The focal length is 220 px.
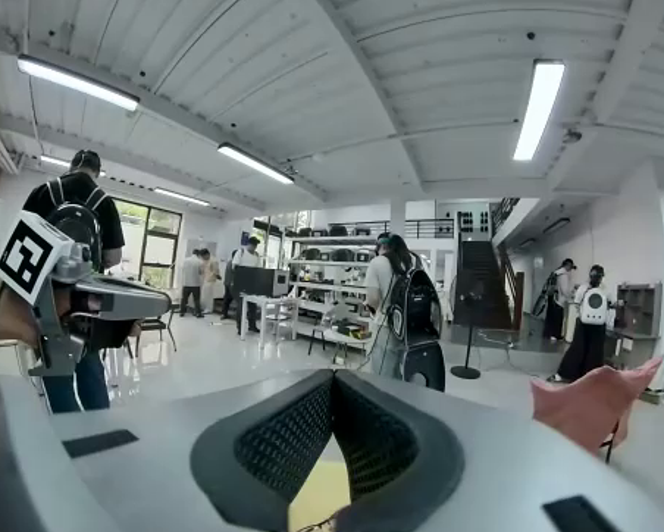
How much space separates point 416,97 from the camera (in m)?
1.718

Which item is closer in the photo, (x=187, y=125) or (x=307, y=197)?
(x=187, y=125)

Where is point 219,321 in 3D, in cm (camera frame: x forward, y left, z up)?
(453.4, 247.5, -122.1)

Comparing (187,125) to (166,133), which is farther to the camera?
(166,133)

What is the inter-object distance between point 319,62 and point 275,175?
5.618ft

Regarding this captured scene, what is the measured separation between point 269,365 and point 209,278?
326.7 cm

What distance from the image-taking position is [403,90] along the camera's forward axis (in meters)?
1.658

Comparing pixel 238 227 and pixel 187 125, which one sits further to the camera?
pixel 238 227

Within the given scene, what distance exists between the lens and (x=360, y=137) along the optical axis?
8.213 feet

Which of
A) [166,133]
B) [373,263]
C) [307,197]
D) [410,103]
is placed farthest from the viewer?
[307,197]

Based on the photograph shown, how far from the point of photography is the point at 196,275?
182.38 inches

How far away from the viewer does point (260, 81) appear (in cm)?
166.9

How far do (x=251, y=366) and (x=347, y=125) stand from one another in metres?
3.138

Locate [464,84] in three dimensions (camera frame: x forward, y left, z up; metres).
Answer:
(1.412, -1.148, 1.565)

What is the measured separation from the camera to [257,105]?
78.99 inches

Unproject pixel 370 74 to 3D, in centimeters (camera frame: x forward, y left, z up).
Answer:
(143.0, -31.0, 153.8)

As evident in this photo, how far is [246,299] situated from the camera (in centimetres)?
357.3

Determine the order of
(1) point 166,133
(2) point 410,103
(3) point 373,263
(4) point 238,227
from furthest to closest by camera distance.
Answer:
(4) point 238,227 → (1) point 166,133 → (2) point 410,103 → (3) point 373,263

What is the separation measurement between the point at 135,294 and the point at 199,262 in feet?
17.340

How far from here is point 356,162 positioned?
312.7 cm

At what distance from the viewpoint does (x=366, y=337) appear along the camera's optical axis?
192.6 centimetres

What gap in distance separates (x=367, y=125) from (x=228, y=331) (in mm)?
4039

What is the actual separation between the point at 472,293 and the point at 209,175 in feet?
16.280
